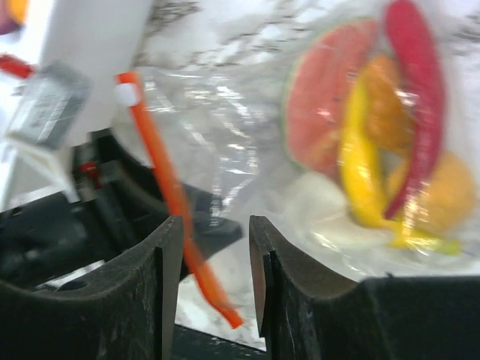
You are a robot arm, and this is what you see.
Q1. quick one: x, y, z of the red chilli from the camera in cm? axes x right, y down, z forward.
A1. (10.8, -9.4, 19.8)

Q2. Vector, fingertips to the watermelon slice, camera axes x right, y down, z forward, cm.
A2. (8.2, -10.8, 10.5)

